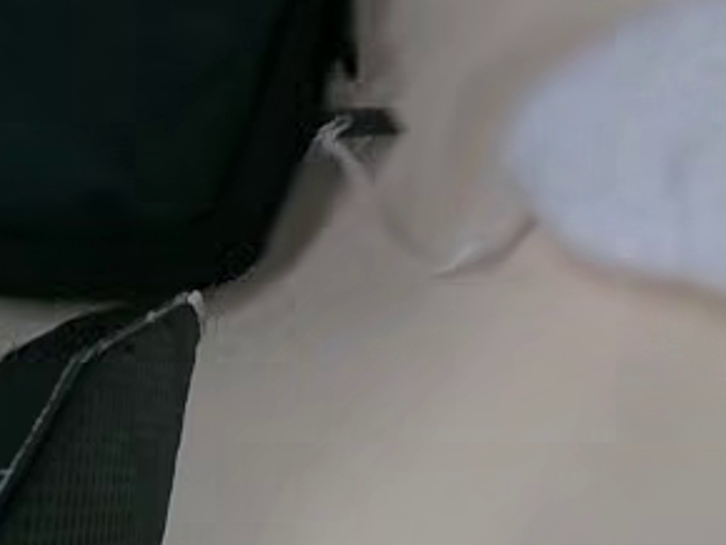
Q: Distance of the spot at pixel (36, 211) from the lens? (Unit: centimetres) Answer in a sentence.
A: The spot at pixel (36, 211) has a depth from the camera of 22.4 centimetres.
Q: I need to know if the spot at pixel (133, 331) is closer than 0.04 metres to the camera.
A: no
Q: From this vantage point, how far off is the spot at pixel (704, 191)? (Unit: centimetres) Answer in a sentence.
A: From where the picture was taken, the spot at pixel (704, 191) is about 21.4 centimetres away.
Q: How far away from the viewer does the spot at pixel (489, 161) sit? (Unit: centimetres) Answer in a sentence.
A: In this image, the depth of the spot at pixel (489, 161) is roughly 24.8 centimetres.
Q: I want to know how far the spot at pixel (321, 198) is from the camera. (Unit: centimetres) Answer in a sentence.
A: In camera coordinates, the spot at pixel (321, 198) has a depth of 25.0 centimetres.
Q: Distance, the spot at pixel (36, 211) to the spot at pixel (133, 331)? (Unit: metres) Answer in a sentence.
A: As the crow flies, the spot at pixel (36, 211) to the spot at pixel (133, 331) is 0.149 metres.
